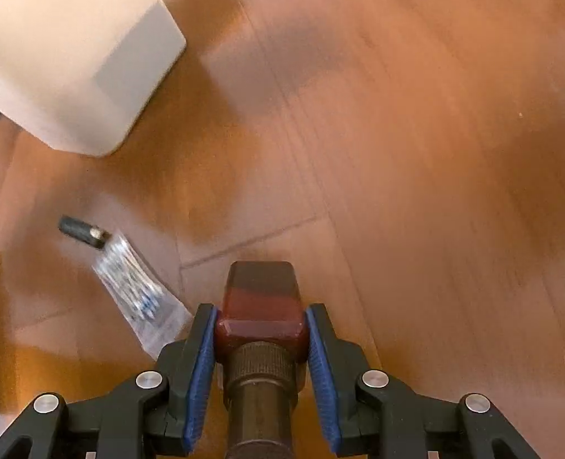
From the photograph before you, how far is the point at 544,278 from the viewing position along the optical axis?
19.0cm

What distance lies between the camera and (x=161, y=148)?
0.34 meters

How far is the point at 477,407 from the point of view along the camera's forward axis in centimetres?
6.7

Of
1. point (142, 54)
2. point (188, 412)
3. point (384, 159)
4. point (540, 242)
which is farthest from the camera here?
point (142, 54)

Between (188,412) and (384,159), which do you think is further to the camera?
(384,159)

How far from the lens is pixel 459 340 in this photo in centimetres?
19.5

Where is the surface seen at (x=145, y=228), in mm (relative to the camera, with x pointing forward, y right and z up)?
(303, -127, 1)

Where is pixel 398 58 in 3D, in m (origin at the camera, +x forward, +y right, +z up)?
(0.292, 0.115, 0.165)

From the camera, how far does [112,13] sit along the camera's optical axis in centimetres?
27.6

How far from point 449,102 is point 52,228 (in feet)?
1.49

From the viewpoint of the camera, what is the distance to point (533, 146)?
0.22 meters

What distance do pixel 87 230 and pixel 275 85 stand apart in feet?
0.78

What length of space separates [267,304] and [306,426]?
13.6cm

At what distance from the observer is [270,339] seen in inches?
4.22

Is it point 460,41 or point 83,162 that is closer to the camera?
point 460,41

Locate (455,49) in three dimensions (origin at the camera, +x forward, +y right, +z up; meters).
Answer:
(0.280, 0.178, 0.180)

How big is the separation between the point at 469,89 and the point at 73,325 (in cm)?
44.1

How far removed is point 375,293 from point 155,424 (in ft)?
0.59

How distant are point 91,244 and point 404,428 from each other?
1.088 feet

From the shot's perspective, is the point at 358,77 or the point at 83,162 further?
the point at 83,162

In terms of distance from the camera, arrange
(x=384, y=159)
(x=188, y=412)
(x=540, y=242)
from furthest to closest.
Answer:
(x=384, y=159) → (x=540, y=242) → (x=188, y=412)

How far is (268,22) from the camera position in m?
0.37

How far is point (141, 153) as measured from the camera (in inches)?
13.60
